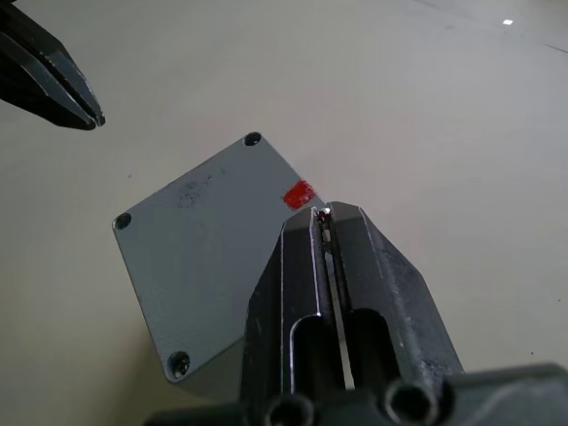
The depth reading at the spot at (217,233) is 0.129 meters.
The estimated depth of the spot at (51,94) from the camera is 0.152 meters.
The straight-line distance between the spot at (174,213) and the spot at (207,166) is 0.024 meters.
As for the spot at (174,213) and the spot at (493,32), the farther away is the spot at (493,32).
